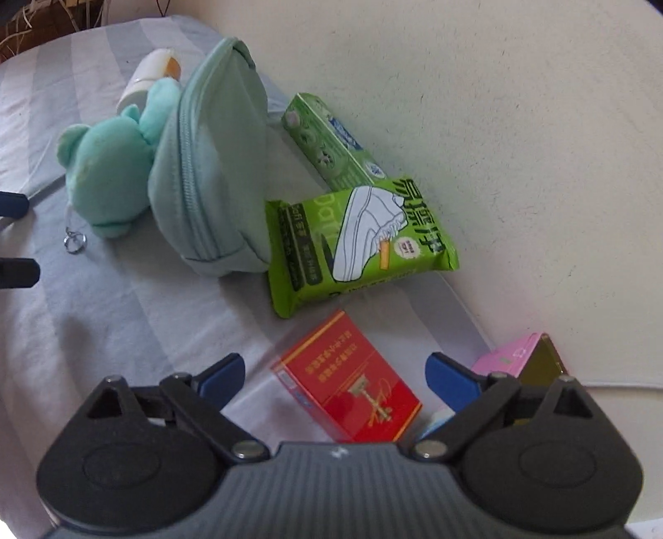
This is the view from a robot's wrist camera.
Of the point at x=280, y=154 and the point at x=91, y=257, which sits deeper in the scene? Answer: Between the point at x=280, y=154 and the point at x=91, y=257, the one lying at greater depth is the point at x=280, y=154.
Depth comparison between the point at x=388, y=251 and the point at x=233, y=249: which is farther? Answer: Between the point at x=388, y=251 and the point at x=233, y=249, the one lying at greater depth is the point at x=388, y=251.
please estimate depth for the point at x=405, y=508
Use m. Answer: The point at x=405, y=508 lies at roughly 0.041 m from the camera.
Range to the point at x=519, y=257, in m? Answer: From where the picture was taken, the point at x=519, y=257 is about 0.244 m away.
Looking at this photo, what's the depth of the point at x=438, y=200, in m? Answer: Along the camera's viewing axis, the point at x=438, y=200 is 0.275 m out.
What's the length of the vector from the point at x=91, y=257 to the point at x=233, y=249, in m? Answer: distance from the point at x=91, y=257 to the point at x=233, y=249 is roughly 0.088 m
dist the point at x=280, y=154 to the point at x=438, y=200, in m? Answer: The 3D distance between the point at x=280, y=154 and the point at x=438, y=200 comes to 0.155 m.
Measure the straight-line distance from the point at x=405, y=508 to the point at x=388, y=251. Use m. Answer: The direct distance between the point at x=405, y=508 and the point at x=388, y=251 works out to 0.177 m.
